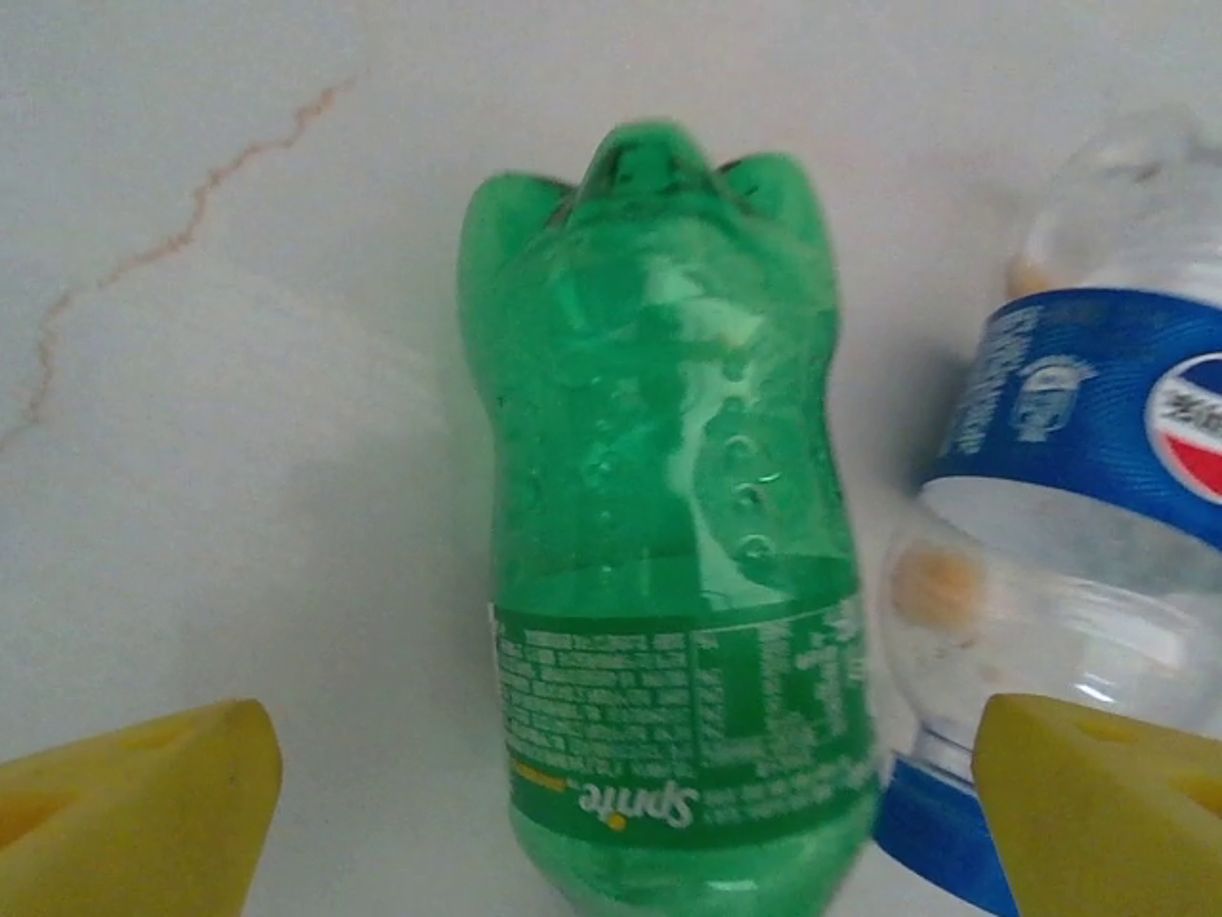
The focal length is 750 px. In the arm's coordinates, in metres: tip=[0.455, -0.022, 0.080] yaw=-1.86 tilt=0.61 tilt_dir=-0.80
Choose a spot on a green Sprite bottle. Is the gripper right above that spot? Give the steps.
Green Sprite bottle: pixel (659, 574)
Where the gripper would land: (617, 730)
Error right in the image: about 0.005 m
Error up in the image: about 0.020 m
Image right, in the arm's axes = (cos(yaw), sin(yaw)) = (cos(-1.86), sin(-1.86)) = (-0.285, -0.958)
Image up, in the arm's axes = (-sin(yaw), cos(yaw)) = (0.958, -0.285)
Move = error right * image right + error up * image up = 0.005 * (-0.285, -0.958) + 0.020 * (0.958, -0.285) = (0.018, -0.010) m
Target = tip + move = (0.455, -0.022) + (0.018, -0.010) = (0.473, -0.032) m
Length of the move = sqrt(0.018^2 + (-0.010)^2) = 0.021 m
Lined up (within 0.02 m)? 0.021 >= 0.02, so no
